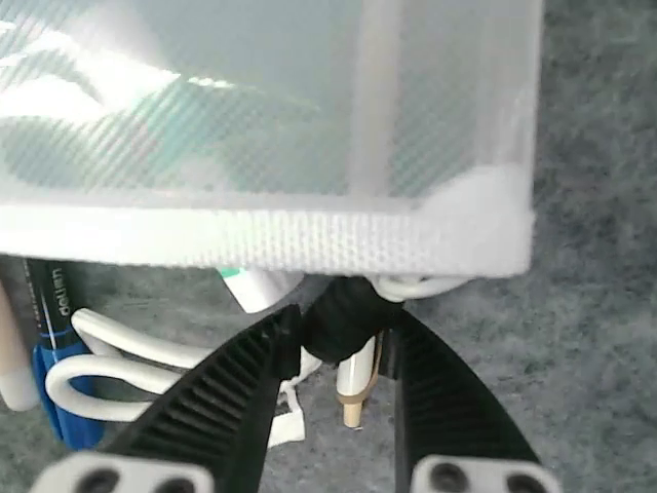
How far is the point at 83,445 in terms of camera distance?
15.7 cm

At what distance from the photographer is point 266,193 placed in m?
0.13

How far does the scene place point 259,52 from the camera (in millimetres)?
122

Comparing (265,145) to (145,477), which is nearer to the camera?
(145,477)

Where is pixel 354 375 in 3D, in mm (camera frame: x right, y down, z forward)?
(4, 37, 133)

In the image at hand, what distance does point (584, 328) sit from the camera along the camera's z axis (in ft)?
0.43

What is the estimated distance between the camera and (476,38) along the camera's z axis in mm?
116

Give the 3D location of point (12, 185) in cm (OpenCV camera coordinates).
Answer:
(-9.7, -1.8, 13.8)

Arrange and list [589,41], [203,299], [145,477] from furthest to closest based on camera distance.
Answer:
[203,299]
[589,41]
[145,477]

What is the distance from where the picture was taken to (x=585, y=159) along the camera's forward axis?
120 mm

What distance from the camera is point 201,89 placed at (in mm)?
127

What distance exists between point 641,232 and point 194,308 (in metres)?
0.13

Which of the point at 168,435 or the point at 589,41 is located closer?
the point at 168,435

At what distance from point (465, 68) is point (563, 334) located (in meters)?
0.08

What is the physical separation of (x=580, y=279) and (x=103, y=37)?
14.6 cm

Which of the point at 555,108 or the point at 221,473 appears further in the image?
the point at 555,108

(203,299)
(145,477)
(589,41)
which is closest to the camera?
(145,477)

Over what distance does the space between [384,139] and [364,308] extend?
0.04m

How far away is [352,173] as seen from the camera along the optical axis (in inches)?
4.99

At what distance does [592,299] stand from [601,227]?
2.0 cm

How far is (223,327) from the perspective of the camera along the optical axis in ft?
0.48

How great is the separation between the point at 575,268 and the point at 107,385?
0.15m

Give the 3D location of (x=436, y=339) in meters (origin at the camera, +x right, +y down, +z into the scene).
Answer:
(0.024, 0.022, 0.112)
